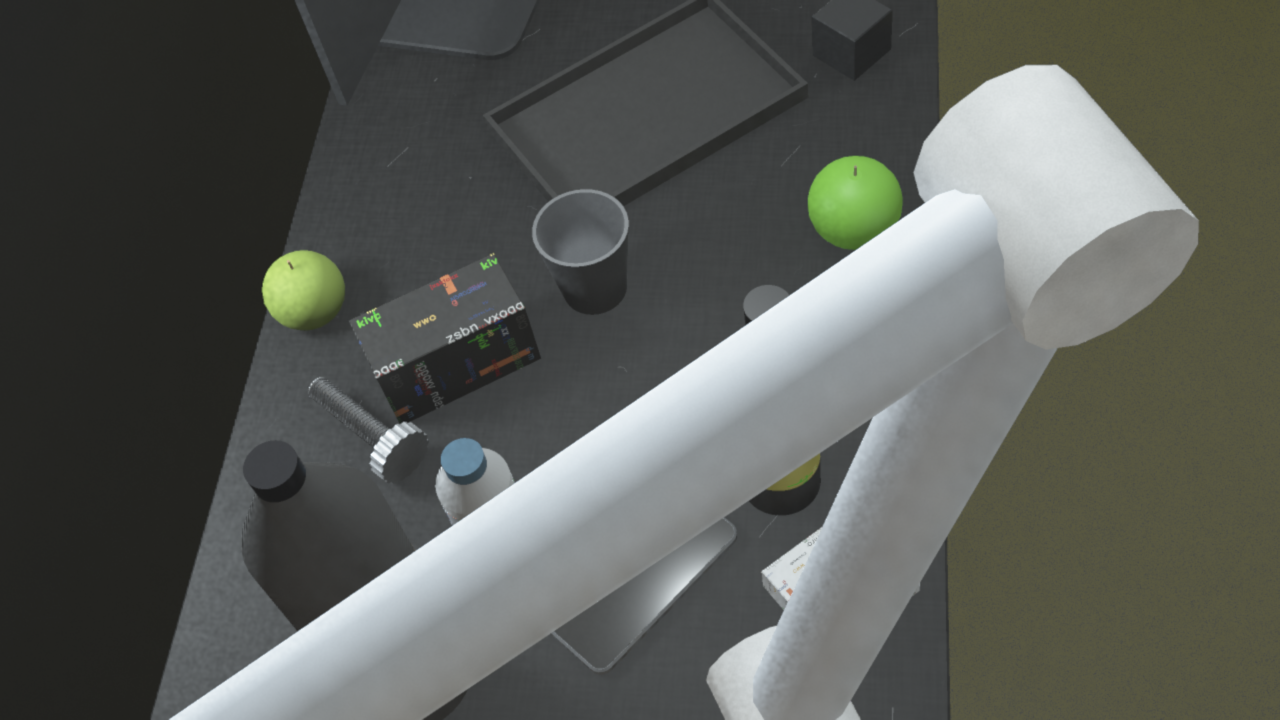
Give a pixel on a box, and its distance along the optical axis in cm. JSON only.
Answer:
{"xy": [447, 338], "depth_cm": 110.2}

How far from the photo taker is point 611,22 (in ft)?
4.50

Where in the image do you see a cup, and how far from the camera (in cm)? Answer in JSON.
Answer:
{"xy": [582, 240], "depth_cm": 119.3}

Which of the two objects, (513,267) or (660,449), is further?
(513,267)

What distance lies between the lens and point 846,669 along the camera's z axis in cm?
69.5

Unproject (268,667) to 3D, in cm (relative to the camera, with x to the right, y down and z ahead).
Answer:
(-13.0, 10.8, 50.5)

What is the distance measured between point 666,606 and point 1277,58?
180.9 centimetres

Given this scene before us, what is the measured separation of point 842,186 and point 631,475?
705 millimetres

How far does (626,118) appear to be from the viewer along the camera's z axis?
1.30m

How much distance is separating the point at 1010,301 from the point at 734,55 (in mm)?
894

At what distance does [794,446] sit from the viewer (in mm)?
483

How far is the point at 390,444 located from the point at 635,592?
0.22m

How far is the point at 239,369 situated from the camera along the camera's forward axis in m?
1.65

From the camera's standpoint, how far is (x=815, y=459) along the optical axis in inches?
40.47

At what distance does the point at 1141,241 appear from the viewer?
45.9 cm

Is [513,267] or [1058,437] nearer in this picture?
[513,267]

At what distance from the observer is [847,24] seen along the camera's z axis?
4.150 feet

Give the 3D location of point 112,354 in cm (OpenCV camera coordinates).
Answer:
(-50.2, -0.5, 137.0)

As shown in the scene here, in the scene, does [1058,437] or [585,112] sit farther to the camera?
[1058,437]
